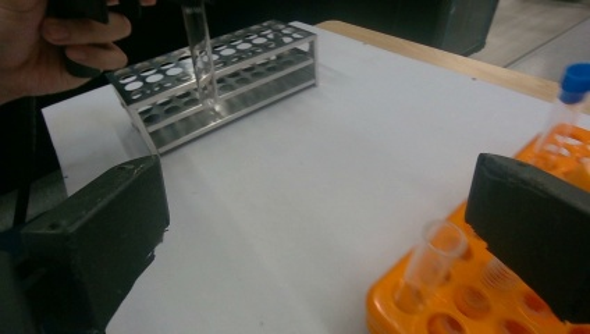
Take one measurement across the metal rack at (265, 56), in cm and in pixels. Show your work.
True size ≈ 24.3 cm
Edge pixels: (130, 115), (316, 47)
Apparent size = √((316 - 130)² + (115 - 47)²) = 198 px
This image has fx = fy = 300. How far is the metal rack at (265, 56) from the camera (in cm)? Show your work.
Depth = focal length · true size / apparent size = 300 · 24.3 / 198 = 36.8 cm
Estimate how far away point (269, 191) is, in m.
0.294
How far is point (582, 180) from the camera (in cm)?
20.9
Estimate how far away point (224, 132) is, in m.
0.371
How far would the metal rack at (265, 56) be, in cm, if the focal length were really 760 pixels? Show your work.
Depth = focal length · true size / apparent size = 760 · 24.3 / 198 = 93.3 cm
